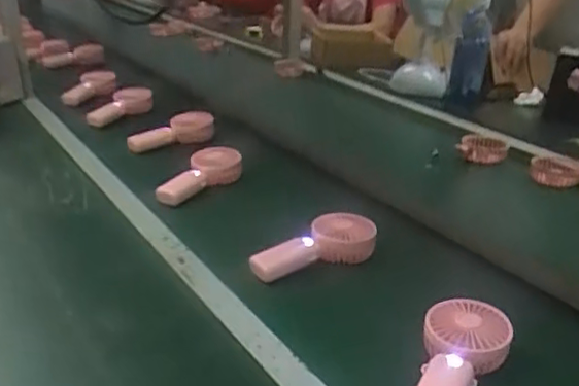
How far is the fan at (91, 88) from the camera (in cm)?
161.5
